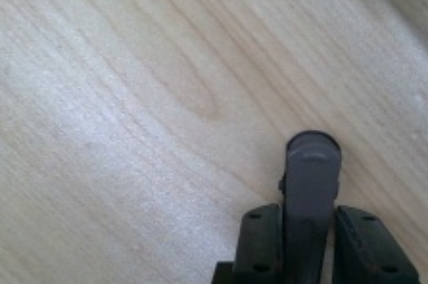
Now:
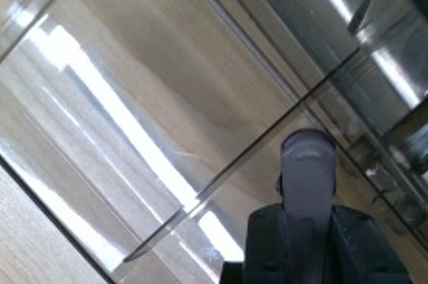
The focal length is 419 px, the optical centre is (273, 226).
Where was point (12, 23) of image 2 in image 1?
out of view
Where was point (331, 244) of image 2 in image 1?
on the gripper
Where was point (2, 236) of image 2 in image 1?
out of view
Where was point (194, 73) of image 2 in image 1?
out of view
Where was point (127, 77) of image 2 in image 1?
out of view
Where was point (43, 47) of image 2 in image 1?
out of view
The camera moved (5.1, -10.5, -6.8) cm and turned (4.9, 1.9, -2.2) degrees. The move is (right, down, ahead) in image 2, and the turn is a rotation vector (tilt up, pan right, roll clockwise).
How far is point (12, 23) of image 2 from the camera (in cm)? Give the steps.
Match in image 1: out of view, so can't triangulate
Estimated depth ≈ 15.5 cm
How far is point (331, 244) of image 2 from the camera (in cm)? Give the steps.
Match in image 1: it moves with the camera, so can't triangulate
Estimated depth ≈ 9.5 cm
